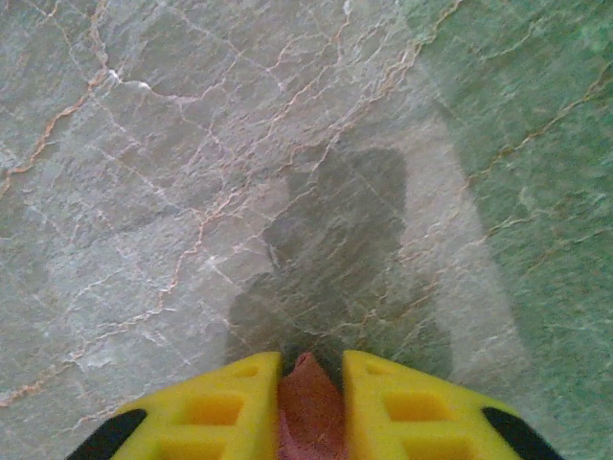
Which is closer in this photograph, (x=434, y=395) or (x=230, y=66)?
(x=434, y=395)

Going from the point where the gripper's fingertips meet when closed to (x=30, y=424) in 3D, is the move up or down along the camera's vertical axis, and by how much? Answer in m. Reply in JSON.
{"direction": "down", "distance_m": 0.019}

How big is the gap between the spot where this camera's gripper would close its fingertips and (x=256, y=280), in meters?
0.03

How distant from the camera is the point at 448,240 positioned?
8.9cm

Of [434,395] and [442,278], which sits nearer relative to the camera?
[434,395]

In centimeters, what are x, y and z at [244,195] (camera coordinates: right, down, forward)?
(-1.6, -0.8, 9.2)

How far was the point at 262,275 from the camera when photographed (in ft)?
0.31

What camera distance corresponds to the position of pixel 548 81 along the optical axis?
0.08 m

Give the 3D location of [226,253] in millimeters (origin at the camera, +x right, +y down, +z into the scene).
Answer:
(-21, 7, 94)

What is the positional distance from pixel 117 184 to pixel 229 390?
59 mm

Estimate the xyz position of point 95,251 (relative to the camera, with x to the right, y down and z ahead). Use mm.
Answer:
(-56, 6, 96)

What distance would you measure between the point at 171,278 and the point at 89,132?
4.2 cm

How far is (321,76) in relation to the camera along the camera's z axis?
88mm

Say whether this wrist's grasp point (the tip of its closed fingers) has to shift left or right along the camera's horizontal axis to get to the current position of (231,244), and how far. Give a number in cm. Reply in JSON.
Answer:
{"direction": "left", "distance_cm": 2.0}

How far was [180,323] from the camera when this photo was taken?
0.10 m

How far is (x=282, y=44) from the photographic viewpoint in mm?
88

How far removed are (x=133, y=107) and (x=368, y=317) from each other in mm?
78

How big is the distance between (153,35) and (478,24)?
76 mm

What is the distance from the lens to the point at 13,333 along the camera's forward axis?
10.1cm

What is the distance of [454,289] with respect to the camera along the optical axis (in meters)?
0.09

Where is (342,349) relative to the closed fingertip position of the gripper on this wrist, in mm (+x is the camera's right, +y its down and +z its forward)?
(8, -5, 0)

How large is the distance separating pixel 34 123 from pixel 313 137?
0.07 m

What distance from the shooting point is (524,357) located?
0.294 feet

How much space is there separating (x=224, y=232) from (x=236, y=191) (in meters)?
0.01

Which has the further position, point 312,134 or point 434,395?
point 312,134
